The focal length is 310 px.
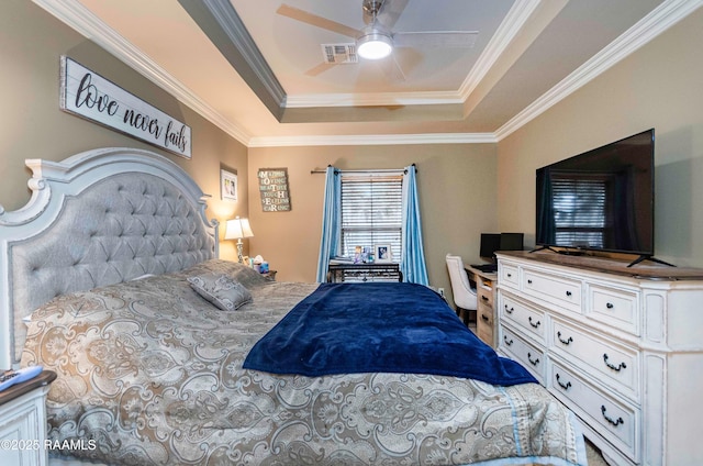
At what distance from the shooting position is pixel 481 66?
295cm

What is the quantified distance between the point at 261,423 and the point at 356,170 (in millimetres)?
3475

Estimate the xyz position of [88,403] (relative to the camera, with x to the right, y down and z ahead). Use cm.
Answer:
(-102, 66, 121)

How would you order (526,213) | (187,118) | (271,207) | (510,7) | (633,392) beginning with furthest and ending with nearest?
1. (271,207)
2. (526,213)
3. (187,118)
4. (510,7)
5. (633,392)

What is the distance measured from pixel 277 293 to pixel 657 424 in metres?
2.27

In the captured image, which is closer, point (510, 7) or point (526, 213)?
point (510, 7)

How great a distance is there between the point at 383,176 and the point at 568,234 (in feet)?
7.99

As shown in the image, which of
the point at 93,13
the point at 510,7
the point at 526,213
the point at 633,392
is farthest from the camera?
the point at 526,213

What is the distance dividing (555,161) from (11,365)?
12.8 feet

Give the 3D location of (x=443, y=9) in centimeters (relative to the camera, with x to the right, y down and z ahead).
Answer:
(66, -162, 226)

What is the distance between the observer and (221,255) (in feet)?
11.1

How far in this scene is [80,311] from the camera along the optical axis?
1333 mm

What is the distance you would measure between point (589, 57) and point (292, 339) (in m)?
2.85

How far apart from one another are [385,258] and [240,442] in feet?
10.6

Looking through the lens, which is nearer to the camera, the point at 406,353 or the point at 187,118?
the point at 406,353

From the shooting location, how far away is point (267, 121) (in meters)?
3.57

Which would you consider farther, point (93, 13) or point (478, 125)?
point (478, 125)

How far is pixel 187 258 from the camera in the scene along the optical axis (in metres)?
2.46

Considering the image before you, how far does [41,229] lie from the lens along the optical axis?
1.42m

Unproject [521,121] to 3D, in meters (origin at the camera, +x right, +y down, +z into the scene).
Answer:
(1.90, -1.25, 3.48)

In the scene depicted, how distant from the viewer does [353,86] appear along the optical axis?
3.38m

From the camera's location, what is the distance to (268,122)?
3.61m

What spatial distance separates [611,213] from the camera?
6.39 feet
